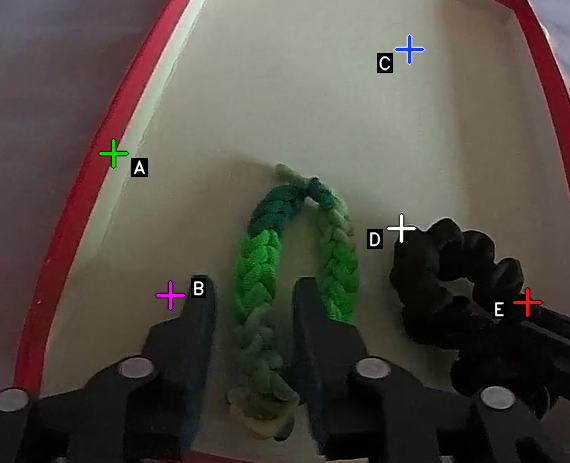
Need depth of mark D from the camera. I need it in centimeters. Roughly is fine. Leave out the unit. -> 16
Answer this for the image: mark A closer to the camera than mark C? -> Yes.
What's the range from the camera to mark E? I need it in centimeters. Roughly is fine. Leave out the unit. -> 14
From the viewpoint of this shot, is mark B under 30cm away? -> Yes.
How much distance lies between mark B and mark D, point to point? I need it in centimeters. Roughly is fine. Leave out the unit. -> 9
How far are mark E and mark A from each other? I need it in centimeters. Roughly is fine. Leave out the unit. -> 15
